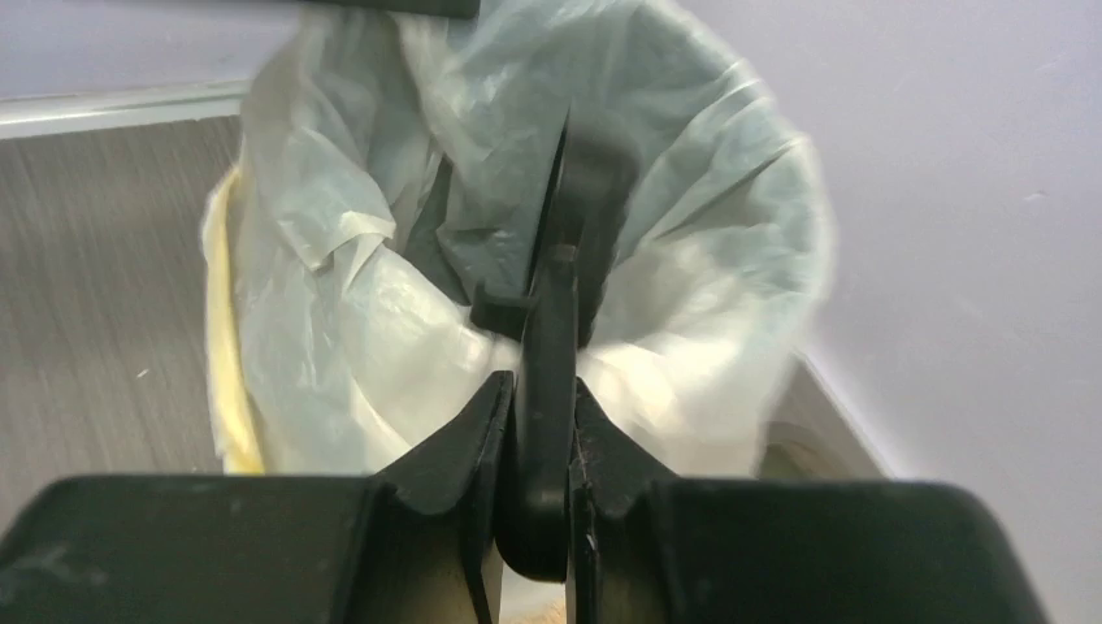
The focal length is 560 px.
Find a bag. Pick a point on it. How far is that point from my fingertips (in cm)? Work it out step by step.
Where the fingertips would meet: at (532, 387), depth ≈ 14.9 cm
Bag: at (373, 211), depth ≈ 17.5 cm
Forward = object depth − fingertip depth = 17.5 − 14.9 = 2.6 cm
Right of the fingertips ≈ -5.0 cm
Down from the fingertips ≈ -5.2 cm
Straight-line distance = √(forward² + right² + down²) = √(2.6² + (-5.0)² + (-5.2)²) = 7.7 cm
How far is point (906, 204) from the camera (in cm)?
47.4
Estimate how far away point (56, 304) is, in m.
0.373
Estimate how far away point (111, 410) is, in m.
0.352
